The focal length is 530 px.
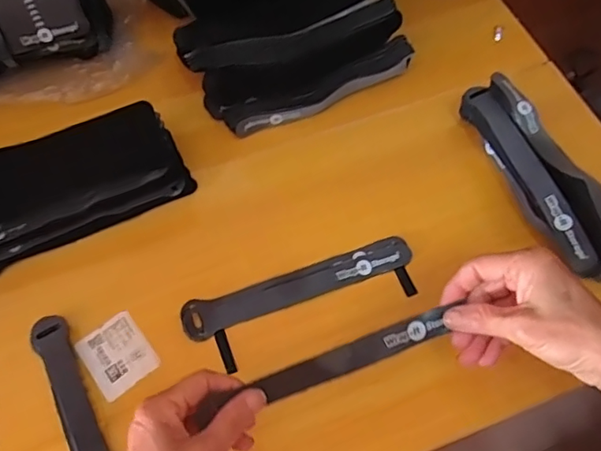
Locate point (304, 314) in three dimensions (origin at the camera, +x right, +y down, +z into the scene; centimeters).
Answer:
(0.4, 7.5, 44.2)

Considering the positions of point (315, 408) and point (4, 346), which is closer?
point (4, 346)

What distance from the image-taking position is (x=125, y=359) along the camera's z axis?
1.385ft

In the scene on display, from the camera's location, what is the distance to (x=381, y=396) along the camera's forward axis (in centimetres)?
49.5

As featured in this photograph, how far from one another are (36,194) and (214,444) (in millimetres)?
286

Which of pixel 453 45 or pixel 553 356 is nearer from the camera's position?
pixel 553 356

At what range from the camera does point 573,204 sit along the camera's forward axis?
42.8 cm

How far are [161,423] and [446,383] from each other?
0.927 feet

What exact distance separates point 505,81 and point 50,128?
0.43 metres

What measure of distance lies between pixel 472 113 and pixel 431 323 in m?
0.23

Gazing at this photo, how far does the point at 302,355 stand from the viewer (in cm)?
43.2

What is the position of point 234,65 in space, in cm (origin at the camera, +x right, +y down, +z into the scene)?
(-6.3, -15.3, 50.2)

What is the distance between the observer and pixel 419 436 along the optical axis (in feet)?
1.59

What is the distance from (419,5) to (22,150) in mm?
443

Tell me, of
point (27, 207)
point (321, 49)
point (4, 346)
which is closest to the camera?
point (4, 346)

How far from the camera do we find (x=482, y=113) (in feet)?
1.58

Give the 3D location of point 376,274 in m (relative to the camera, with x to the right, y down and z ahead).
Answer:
(0.065, 0.042, 0.450)

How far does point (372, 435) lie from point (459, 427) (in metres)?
0.08

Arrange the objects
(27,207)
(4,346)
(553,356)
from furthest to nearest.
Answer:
(27,207), (4,346), (553,356)

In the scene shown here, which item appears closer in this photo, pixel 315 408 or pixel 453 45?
pixel 315 408

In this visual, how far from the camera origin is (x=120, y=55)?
0.56 metres

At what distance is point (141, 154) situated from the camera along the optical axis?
48.2 cm

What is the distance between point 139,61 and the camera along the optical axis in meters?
0.56
